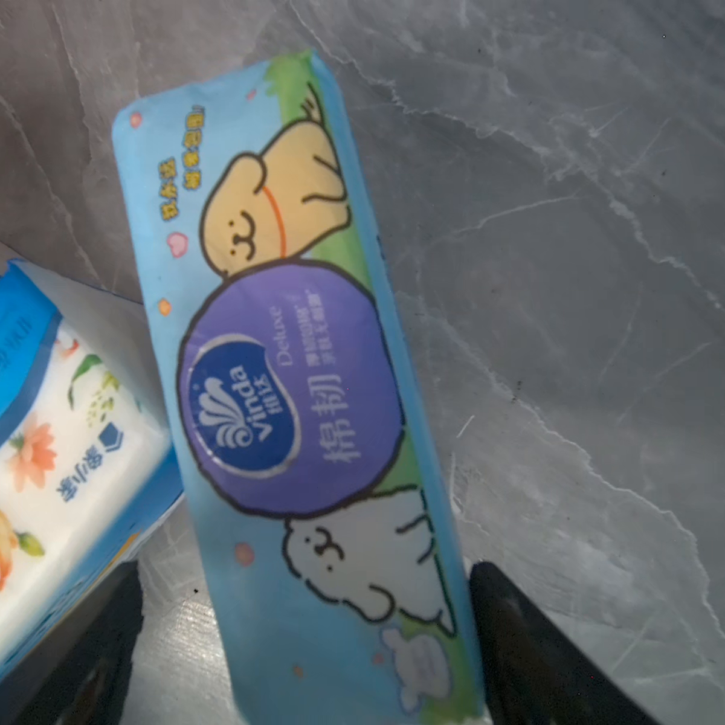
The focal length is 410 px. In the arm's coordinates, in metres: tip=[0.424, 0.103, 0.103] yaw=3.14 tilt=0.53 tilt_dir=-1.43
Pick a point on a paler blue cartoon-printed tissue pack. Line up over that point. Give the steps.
Paler blue cartoon-printed tissue pack: pixel (302, 408)
Spot straight below the gripper: (308, 586)
Offset right in the image ≈ 0.000 m
Offset up in the image ≈ 0.039 m
Image right, in the arm's axes = (cos(yaw), sin(yaw)) = (cos(3.14), sin(3.14)) = (-1.000, 0.002)
Image up, in the arm's axes = (-sin(yaw), cos(yaw)) = (-0.002, -1.000)
Move = offset right × image right + offset up × image up = 0.000 × (-1.000, 0.002) + 0.039 × (-0.002, -1.000) = (0.000, -0.039) m
New position = tip + move = (0.424, 0.103) + (0.000, -0.039) = (0.424, 0.064) m
Length of the move = √(0.000² + (-0.039)²) = 0.039 m
Already lined up (within 0.02 m)? 0.039 ≥ 0.02, so no
